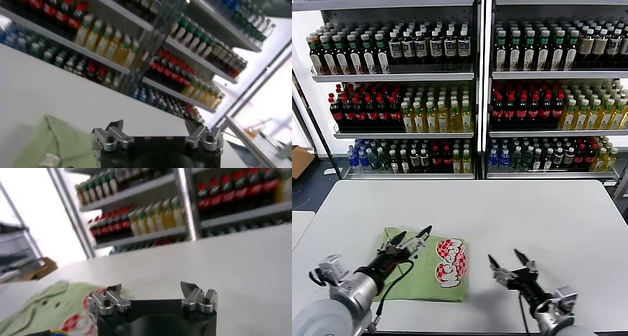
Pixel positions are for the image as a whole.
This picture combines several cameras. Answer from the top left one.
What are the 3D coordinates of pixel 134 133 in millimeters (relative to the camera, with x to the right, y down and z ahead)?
(-37, 149, 472)

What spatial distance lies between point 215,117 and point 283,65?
1.21 m

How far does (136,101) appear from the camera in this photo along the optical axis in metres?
0.65

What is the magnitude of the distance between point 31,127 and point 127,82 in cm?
84.9

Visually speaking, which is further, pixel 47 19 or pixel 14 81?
pixel 47 19

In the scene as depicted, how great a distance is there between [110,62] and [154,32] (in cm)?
37.3

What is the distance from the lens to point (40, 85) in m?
0.42

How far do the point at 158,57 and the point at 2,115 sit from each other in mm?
999

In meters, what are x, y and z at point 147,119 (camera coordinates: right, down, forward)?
(0.004, 0.127, 0.576)

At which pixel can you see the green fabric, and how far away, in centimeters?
[50, 146], 29.9 centimeters

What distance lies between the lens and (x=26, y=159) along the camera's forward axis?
26.1 centimetres

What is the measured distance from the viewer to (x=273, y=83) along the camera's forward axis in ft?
7.43

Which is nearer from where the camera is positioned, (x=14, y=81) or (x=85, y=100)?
(x=14, y=81)

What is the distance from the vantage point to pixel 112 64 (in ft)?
3.60

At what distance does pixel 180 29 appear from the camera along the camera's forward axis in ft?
3.74

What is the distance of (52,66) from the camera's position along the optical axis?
51.9cm

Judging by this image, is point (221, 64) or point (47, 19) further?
point (221, 64)

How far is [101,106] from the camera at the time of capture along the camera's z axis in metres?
0.49
